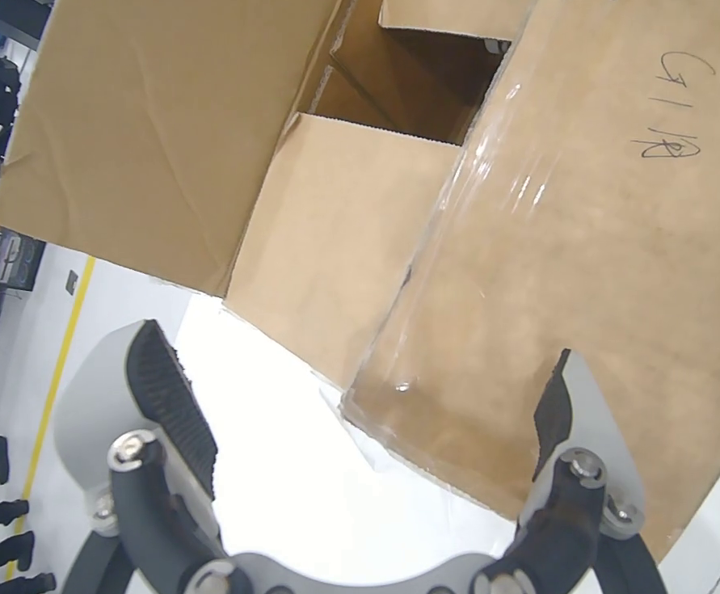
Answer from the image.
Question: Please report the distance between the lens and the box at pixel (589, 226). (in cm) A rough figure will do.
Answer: around 14 cm

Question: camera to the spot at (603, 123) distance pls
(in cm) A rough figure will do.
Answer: around 14 cm

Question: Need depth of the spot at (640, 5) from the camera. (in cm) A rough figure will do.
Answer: around 14 cm

